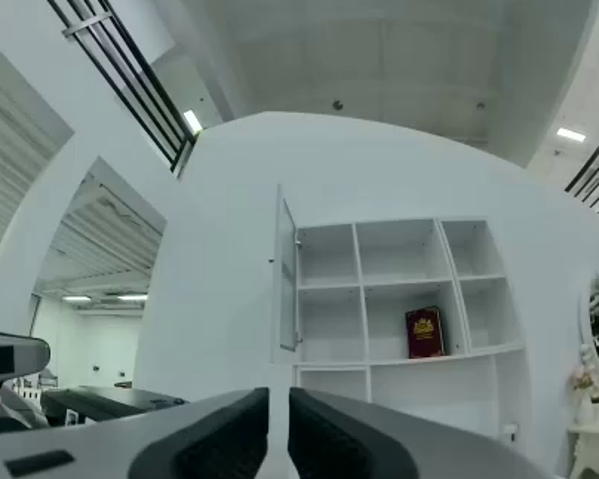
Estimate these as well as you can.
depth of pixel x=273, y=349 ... 21.9 inches.
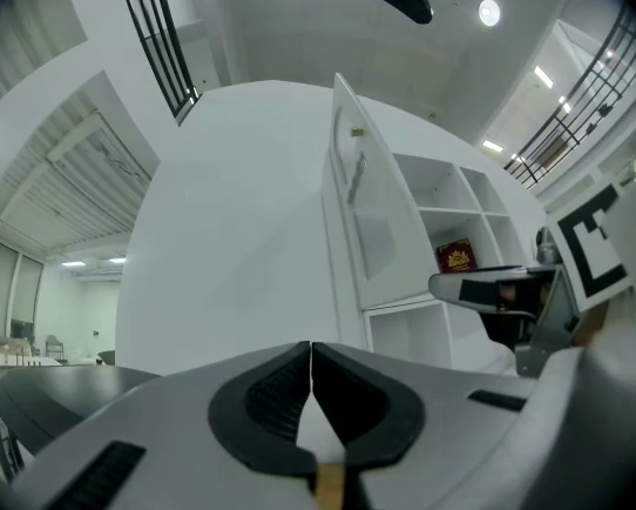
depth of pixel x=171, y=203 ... 32.9 inches.
